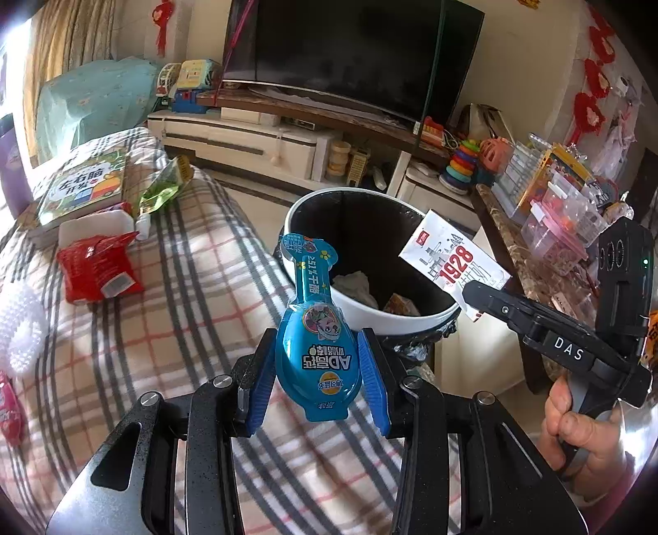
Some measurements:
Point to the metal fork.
There isn't a metal fork in this view.

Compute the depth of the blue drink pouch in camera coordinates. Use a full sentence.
In camera coordinates, the blue drink pouch has a depth of 0.110 metres.

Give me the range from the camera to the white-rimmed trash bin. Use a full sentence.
The camera is separated from the white-rimmed trash bin by 0.180 metres.

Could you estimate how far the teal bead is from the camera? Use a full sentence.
I don't see the teal bead anywhere in the frame.

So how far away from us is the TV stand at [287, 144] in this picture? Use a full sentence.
Relative to the camera, the TV stand at [287, 144] sits at a depth of 1.028 metres.

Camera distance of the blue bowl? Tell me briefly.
I don't see a blue bowl.

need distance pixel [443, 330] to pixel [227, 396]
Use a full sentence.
In the real scene, pixel [443, 330] and pixel [227, 396] are separated by 0.205 metres, point to point.

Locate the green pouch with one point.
[164, 189]

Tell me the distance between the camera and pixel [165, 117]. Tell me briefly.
The image puts pixel [165, 117] at a depth of 1.098 metres.

